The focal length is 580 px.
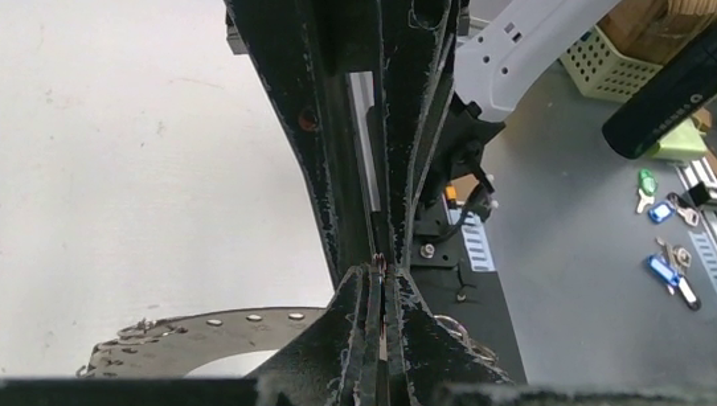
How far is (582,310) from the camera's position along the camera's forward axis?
1.987 ft

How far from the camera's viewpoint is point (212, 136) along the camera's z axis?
0.554 m

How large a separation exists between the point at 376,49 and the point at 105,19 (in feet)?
1.773

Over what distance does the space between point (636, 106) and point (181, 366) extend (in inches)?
25.53

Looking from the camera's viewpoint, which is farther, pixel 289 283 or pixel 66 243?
pixel 289 283

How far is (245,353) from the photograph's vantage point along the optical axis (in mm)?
447

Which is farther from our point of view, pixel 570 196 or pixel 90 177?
pixel 570 196

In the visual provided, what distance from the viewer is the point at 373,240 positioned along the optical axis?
0.156 meters

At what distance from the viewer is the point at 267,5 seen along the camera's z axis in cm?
13.1

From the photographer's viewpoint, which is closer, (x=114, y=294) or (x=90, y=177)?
(x=114, y=294)

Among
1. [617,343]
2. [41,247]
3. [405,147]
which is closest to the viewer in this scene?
[405,147]

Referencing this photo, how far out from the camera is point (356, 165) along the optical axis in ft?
0.493

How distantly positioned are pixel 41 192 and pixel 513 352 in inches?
17.12

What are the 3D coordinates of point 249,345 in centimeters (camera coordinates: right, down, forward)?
(-8.4, 11.1, 45.1)

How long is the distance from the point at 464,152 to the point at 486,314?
16.0 centimetres

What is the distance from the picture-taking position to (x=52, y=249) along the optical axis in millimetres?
446

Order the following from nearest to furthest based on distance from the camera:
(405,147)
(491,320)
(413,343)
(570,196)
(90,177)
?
(413,343)
(405,147)
(90,177)
(491,320)
(570,196)

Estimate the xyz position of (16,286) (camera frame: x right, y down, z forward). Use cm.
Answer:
(-24.5, 6.0, 42.2)

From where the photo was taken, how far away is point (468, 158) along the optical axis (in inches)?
21.07

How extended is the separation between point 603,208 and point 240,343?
49.2 centimetres

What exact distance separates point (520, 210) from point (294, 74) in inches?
21.87

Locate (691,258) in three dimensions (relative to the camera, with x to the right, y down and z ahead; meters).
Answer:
(0.433, 0.072, 0.720)

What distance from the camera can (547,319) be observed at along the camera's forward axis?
1.911 feet
